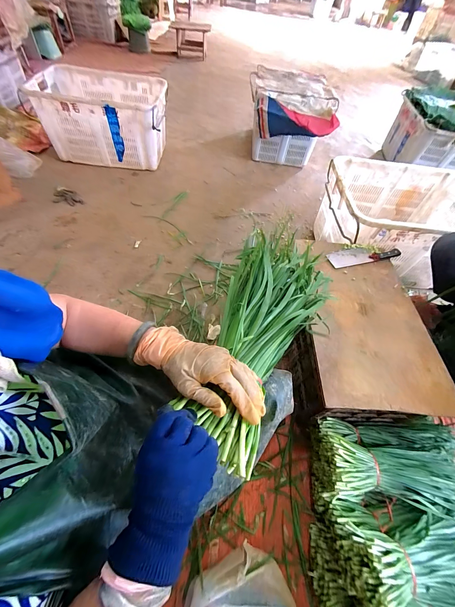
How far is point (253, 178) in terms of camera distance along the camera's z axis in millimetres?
1643

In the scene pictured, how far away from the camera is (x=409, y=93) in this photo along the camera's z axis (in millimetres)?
1815

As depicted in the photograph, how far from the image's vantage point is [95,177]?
1492mm

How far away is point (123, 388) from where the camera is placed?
0.402 metres

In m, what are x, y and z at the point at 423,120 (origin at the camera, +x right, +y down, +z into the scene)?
(1.293, -1.203, 1.619)

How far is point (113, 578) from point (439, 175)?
169.7 centimetres

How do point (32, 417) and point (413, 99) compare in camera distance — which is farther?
point (413, 99)

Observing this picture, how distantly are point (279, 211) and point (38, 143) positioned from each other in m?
1.610

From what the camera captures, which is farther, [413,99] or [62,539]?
[413,99]

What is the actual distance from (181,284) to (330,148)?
1.988m

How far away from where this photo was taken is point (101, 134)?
1367 millimetres

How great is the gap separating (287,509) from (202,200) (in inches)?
57.45

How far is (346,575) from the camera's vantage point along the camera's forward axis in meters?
0.494

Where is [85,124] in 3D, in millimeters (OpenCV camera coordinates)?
(-762, -959, 1321)

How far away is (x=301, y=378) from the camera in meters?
0.803

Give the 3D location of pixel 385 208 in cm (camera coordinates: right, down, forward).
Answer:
(85.1, -51.0, 132.3)

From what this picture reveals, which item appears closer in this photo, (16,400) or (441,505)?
(16,400)

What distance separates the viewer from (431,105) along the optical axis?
5.290 ft

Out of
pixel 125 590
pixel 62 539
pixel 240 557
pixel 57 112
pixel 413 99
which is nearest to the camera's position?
pixel 125 590

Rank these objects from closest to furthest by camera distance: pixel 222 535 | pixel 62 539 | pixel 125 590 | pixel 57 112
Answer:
pixel 125 590
pixel 62 539
pixel 222 535
pixel 57 112

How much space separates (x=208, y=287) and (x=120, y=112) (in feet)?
3.383

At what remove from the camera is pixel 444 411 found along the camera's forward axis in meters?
0.566

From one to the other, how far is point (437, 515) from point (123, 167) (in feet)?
6.630
